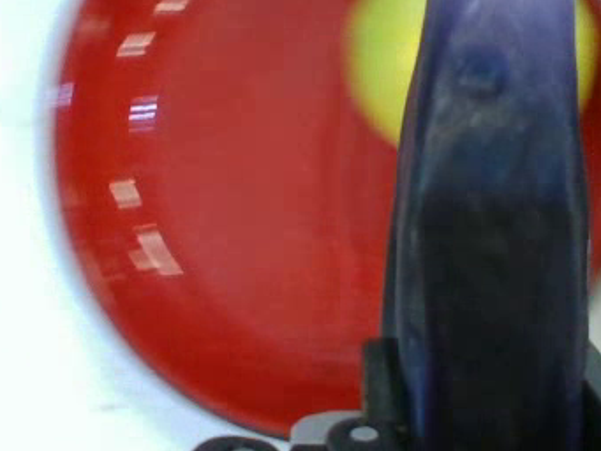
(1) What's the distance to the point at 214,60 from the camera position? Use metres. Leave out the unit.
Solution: 0.468
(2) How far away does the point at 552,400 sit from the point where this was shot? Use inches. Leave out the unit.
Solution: 6.1
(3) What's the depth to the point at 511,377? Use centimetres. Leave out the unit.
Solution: 15.5
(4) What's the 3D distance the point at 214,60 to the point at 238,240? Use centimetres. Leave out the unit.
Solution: 8.0
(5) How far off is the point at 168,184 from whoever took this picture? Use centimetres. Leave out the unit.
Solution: 47.5
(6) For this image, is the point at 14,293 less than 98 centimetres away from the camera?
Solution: yep
